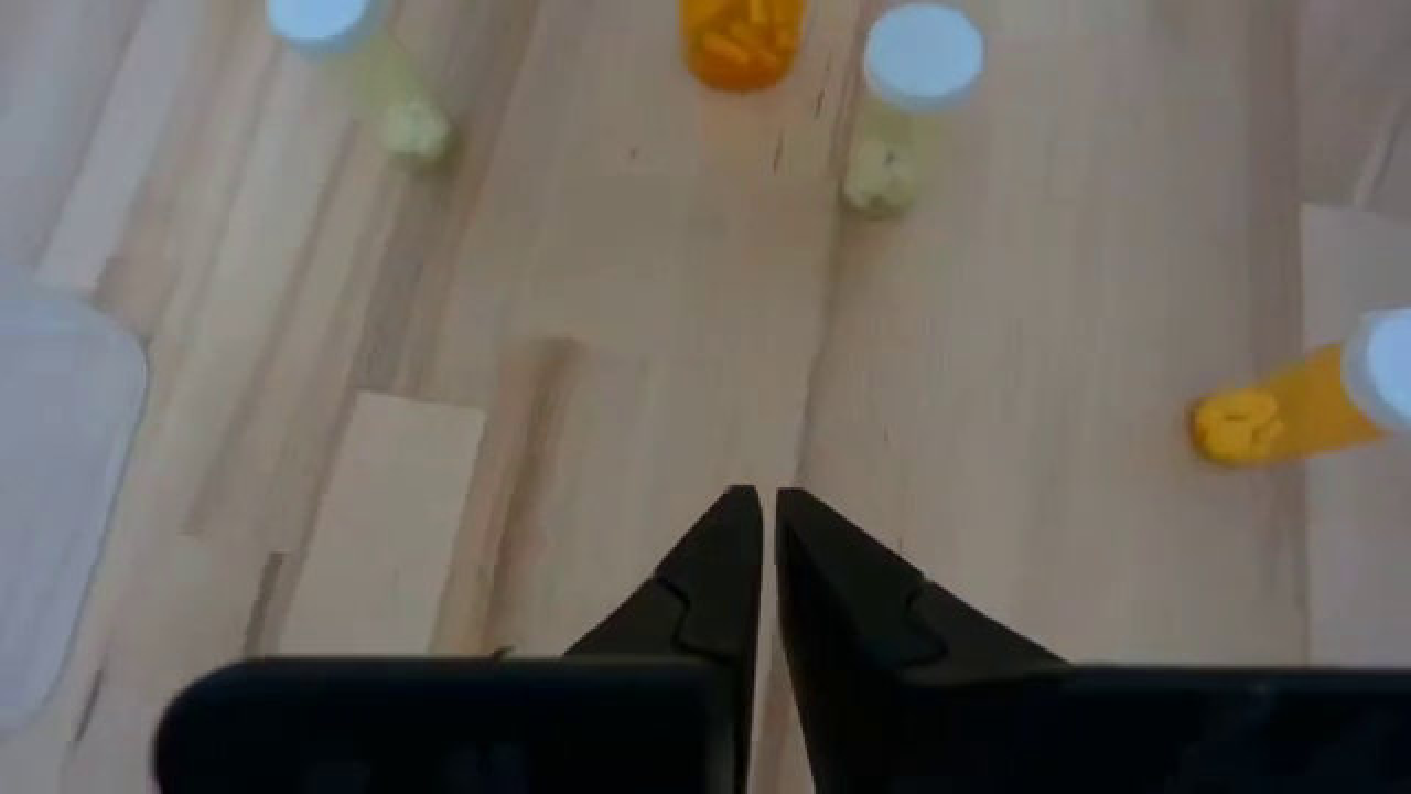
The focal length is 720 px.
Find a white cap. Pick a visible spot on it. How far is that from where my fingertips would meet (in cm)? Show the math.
Where the fingertips would meet: pixel (776, 529), depth ≈ 11.0 cm
White cap: pixel (922, 56), depth ≈ 16.4 cm
Ahead = object depth - fingertip depth = 16.4 - 11.0 = 5.4 cm
Right of the fingertips ≈ 3.9 cm
Down from the fingertips ≈ -9.9 cm
Straight-line distance = √(ahead² + right² + down²) = √(5.4² + 3.9² + (-9.9)²) = 11.9 cm
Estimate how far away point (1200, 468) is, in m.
0.201
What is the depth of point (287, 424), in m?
0.215
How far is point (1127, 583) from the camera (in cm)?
19.5
